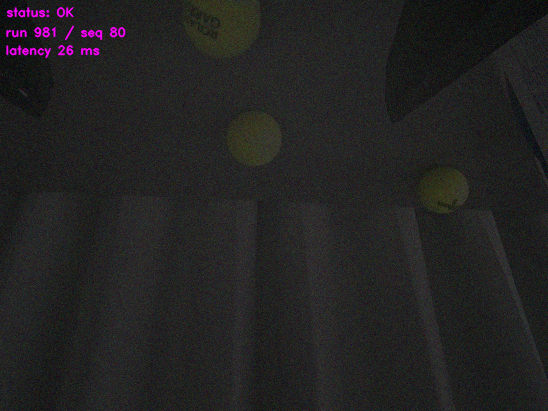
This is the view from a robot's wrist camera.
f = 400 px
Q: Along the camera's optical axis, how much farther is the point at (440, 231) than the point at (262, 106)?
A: Close to 0.236 meters.
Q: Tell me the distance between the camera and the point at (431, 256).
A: Its depth is about 0.698 meters.
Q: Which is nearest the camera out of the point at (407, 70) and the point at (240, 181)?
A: The point at (407, 70), by the look of it.
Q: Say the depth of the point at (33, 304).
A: It's about 0.593 meters away.
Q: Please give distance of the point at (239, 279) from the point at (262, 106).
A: Looks like 0.274 meters.
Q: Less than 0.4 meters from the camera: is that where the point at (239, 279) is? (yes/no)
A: no
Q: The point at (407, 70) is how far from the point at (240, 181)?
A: Close to 0.573 meters.
